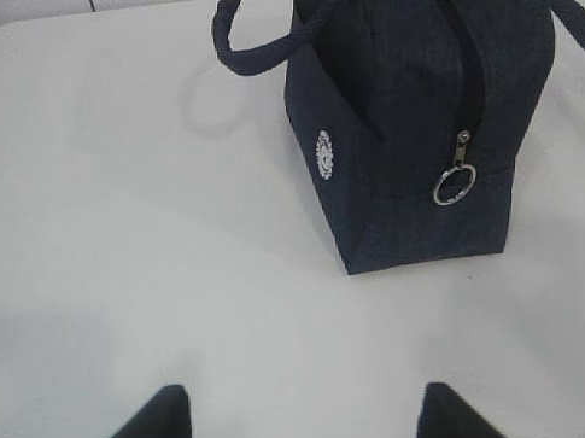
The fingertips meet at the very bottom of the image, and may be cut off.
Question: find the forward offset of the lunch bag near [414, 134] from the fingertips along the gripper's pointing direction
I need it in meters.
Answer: 0.261 m

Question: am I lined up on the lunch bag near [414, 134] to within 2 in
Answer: Nope

